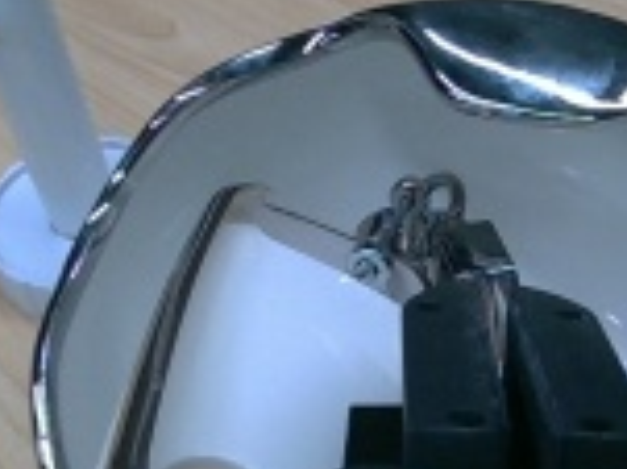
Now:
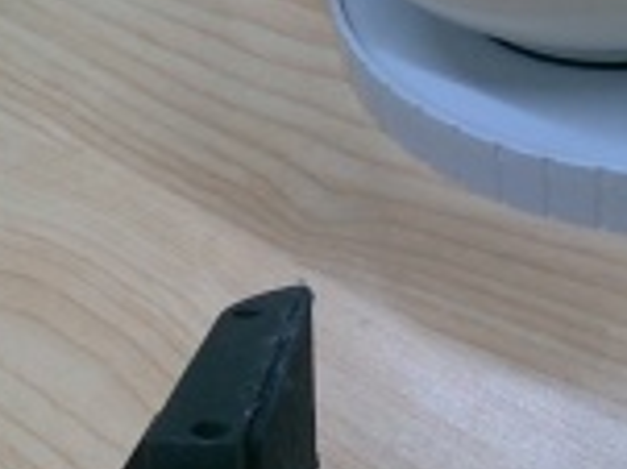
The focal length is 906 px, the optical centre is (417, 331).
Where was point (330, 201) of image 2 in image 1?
out of view
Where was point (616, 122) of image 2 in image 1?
out of view
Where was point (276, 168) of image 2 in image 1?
out of view
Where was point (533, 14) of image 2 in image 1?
out of view
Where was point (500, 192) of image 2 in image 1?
out of view
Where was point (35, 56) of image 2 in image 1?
out of view
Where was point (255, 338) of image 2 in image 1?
on the gripper
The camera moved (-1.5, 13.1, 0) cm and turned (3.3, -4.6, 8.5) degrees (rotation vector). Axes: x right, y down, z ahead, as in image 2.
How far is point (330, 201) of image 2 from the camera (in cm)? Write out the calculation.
In image 1: out of view, so can't triangulate
Depth ≈ 18.4 cm
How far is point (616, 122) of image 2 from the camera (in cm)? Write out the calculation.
In image 1: out of view, so can't triangulate
Depth ≈ 16.6 cm
